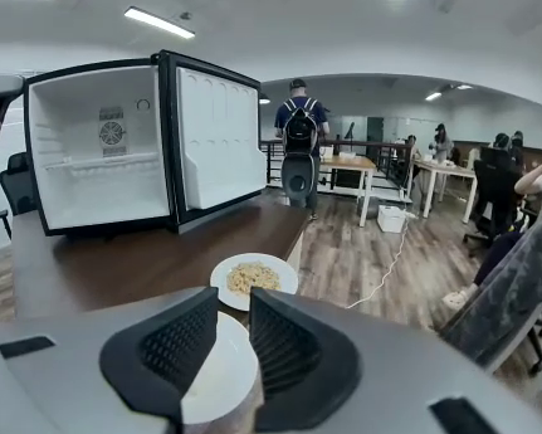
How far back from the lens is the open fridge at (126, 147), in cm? Roughly 52.2 cm.
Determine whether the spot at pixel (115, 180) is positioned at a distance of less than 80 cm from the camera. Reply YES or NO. YES
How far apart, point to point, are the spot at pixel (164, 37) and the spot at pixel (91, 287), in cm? The distance is about 474.9 cm.
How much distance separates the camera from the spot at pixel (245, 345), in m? The depth is 0.215 m.
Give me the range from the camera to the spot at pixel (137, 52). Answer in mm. 2294 mm from the camera.
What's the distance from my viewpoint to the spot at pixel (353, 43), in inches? Around 90.7 in.
